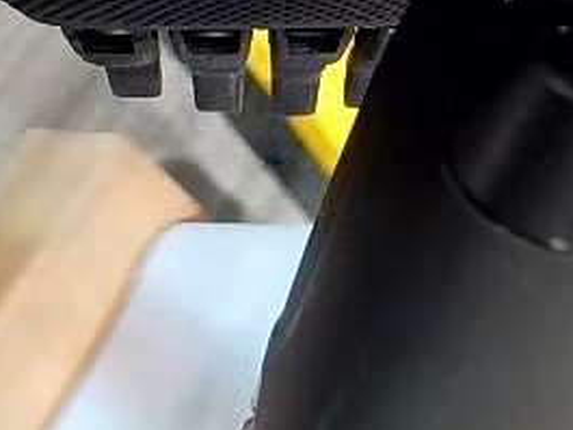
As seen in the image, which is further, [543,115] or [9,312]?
[9,312]

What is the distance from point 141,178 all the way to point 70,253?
98mm

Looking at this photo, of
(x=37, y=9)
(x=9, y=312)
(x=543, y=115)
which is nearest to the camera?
(x=543, y=115)

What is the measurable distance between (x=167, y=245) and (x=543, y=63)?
0.56 meters

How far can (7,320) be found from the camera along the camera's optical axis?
0.53m

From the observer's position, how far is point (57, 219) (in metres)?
0.55

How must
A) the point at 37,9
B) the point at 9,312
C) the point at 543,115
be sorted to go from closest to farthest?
1. the point at 543,115
2. the point at 37,9
3. the point at 9,312

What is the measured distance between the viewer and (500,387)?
0.07 metres

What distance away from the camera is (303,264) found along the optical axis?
81mm

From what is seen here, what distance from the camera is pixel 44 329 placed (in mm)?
553

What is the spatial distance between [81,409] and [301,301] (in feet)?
1.69

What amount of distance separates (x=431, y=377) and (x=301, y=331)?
0.02 m

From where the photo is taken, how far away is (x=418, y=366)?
0.07m

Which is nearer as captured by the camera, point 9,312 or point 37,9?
point 37,9

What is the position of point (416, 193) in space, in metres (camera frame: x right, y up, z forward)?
(0.012, 0.002, 0.063)

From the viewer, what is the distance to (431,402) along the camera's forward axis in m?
0.07

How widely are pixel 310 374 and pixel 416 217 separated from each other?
0.080 ft

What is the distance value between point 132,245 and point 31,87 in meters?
0.24

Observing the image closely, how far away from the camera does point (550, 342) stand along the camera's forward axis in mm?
65

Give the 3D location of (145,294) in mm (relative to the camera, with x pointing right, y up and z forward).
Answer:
(-123, -70, 576)

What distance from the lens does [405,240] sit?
65 mm

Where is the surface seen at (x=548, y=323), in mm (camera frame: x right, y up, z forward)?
(24, -10, 64)
